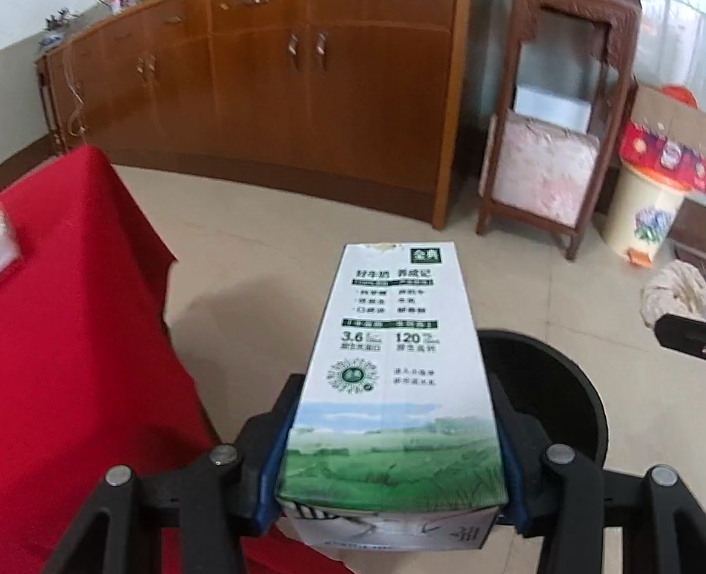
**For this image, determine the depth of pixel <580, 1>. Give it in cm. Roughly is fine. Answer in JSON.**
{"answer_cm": 51}

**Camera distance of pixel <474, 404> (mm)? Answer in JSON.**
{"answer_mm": 90}

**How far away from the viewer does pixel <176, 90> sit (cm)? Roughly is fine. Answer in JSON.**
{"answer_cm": 111}

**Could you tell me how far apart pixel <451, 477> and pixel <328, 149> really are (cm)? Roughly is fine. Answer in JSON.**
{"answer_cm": 106}

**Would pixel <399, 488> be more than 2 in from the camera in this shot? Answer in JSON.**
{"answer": true}

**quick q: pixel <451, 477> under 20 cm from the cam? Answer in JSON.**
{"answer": true}

